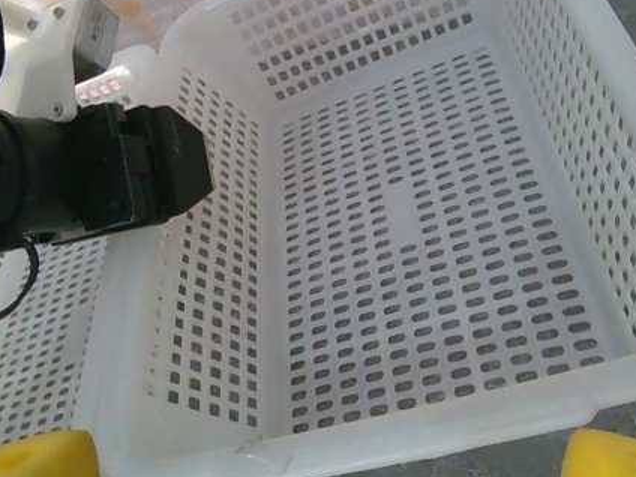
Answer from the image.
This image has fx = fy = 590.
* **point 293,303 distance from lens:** 0.378 m
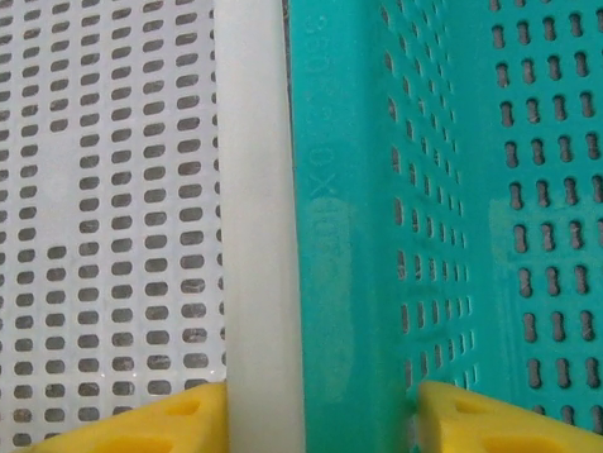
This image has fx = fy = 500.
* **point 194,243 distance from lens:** 0.208 m
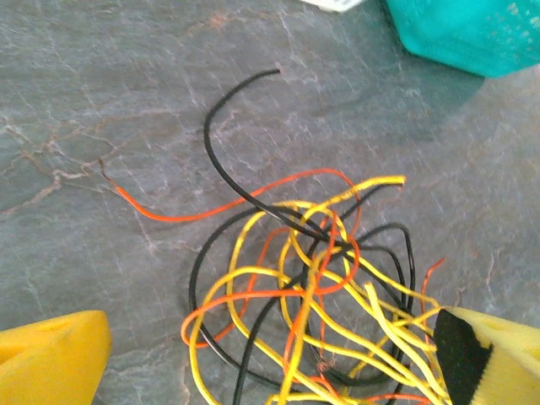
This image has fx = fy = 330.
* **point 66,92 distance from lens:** 0.165 m
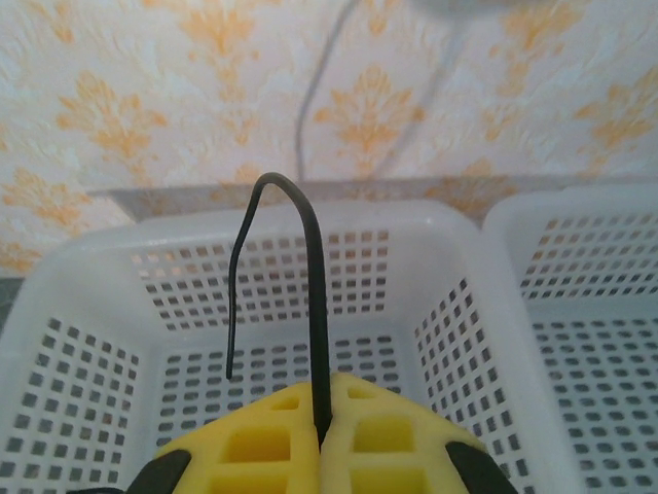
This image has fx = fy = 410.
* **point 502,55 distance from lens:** 0.191 m
